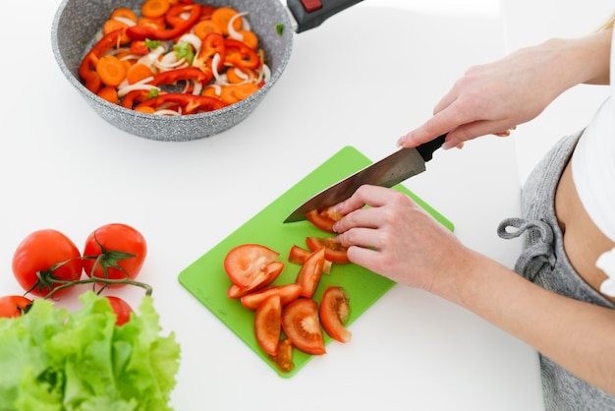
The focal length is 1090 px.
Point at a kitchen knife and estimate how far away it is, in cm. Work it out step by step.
Position in the image: (372, 177)
Endpoints: (284, 220), (443, 142)
Apparent size = √((443 - 284)² + (220 - 142)²) = 177 px
True size ≈ 19.7 cm
Distance = focal length × true size / apparent size = 1090 × 19.7 / 177 = 121.3 cm
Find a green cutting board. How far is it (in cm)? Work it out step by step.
Position in the image: (281, 241)
Endpoints: (210, 310), (401, 186)
Apparent size = √((401 - 210)² + (310 - 186)²) = 228 px
True size ≈ 25.0 cm
Distance = focal length × true size / apparent size = 1090 × 25.0 / 228 = 119.5 cm
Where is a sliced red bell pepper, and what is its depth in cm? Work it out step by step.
Position in the image: (184, 102)
Endpoints: (138, 104), (224, 104)
Apparent size = 224 - 138 = 86 px
True size ≈ 10.1 cm
Distance = focal length × true size / apparent size = 1090 × 10.1 / 86 = 128.0 cm
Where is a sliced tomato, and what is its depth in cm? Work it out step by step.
Position in the image: (270, 291)
Endpoints: (242, 302), (301, 288)
Apparent size = √((301 - 242)² + (302 - 288)²) = 61 px
True size ≈ 6.4 cm
Distance = focal length × true size / apparent size = 1090 × 6.4 / 61 = 114.4 cm
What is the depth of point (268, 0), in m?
1.322
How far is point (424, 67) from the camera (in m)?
1.405
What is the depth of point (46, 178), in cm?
123.5
